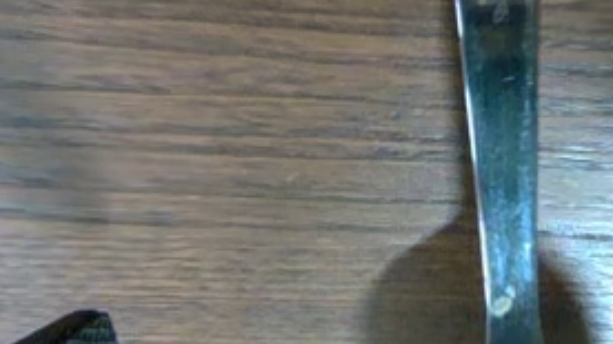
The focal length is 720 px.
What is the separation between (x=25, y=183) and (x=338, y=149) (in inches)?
1.82

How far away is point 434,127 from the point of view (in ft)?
0.337

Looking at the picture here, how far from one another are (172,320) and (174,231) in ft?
0.055

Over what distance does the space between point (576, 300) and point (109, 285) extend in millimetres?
74

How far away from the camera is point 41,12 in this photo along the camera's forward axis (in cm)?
10.3

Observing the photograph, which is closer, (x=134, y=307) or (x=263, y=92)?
(x=263, y=92)

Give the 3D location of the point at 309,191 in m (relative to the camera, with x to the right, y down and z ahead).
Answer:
(0.001, 0.003, 0.111)

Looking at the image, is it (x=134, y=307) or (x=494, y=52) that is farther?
(x=134, y=307)

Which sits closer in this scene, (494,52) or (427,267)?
(494,52)

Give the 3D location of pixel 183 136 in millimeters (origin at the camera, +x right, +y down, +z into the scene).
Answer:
(-17, -5, 109)

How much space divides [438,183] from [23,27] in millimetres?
61

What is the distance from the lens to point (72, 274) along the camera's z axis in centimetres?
12.4

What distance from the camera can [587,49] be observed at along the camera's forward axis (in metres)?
0.094

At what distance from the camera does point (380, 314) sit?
0.120 metres

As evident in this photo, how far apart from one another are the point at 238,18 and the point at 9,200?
46 mm

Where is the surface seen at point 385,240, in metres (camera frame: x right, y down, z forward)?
(0.012, 0.011, 0.113)

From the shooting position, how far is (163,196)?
0.376ft

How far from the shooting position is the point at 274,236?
11.5 centimetres

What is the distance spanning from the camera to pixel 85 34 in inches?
4.10

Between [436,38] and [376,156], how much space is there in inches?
0.79

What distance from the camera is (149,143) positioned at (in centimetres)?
11.1
